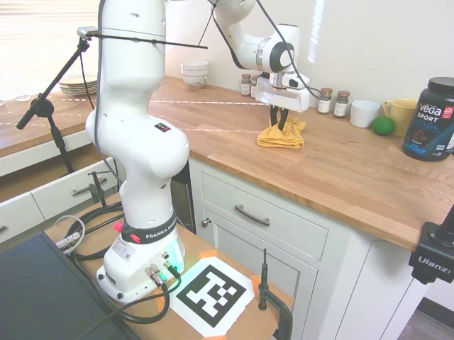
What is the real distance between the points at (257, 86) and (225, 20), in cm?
34.3
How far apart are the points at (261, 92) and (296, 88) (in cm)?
14.8
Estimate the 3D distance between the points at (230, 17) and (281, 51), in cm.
19.9
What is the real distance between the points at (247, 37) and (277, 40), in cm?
10.0
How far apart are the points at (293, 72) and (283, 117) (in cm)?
15.6
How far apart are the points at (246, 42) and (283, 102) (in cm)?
23.3
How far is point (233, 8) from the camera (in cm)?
61.3
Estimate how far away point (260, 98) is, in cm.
100.0
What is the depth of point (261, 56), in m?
0.796
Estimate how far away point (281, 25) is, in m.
0.821
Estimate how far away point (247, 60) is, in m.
0.835
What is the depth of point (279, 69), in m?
0.811
